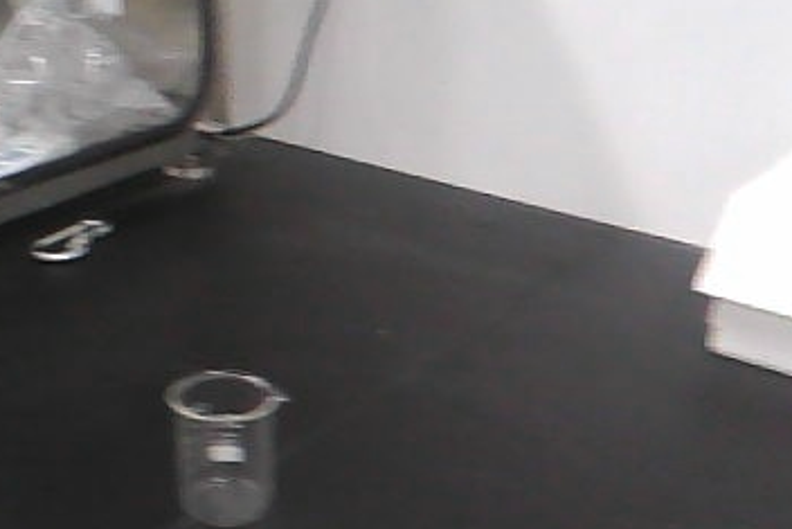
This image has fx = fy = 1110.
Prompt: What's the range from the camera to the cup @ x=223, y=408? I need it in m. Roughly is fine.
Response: 0.63

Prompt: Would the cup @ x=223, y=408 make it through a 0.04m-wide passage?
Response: no

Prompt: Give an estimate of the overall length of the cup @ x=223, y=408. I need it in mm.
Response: 87

